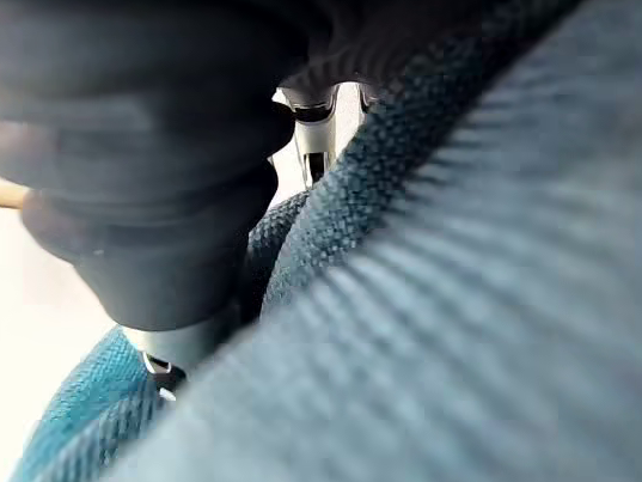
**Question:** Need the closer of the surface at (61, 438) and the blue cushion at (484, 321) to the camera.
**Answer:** the blue cushion at (484, 321)

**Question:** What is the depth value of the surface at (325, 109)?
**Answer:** 14.9 cm

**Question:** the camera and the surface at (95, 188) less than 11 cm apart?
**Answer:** yes

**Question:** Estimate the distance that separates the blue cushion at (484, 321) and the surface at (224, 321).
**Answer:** 4.8 cm

